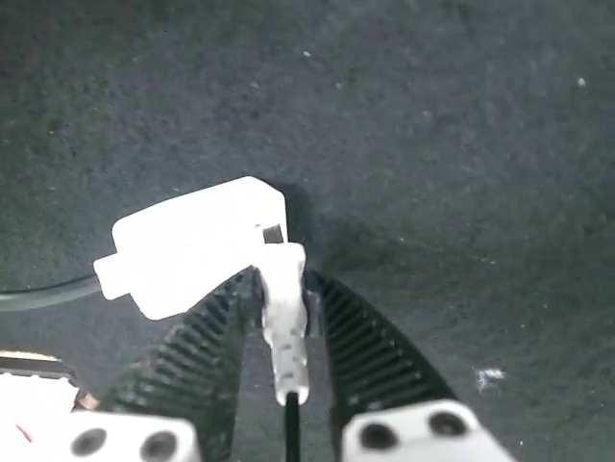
camera range to the white outlet socket @ (193, 252): 14 centimeters.
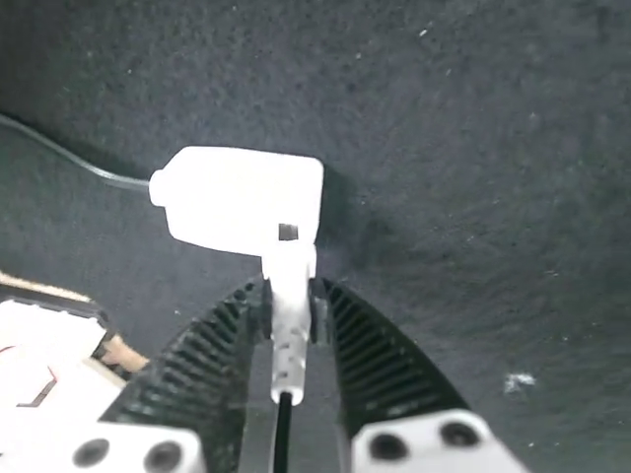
camera range to the spot at (578, 208): 14 centimeters.
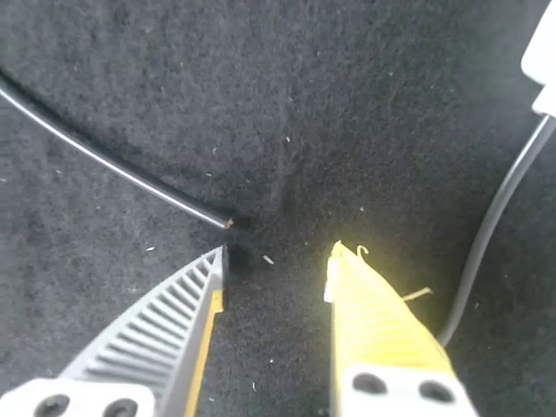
camera range to the spot at (360, 69): 11 centimeters.
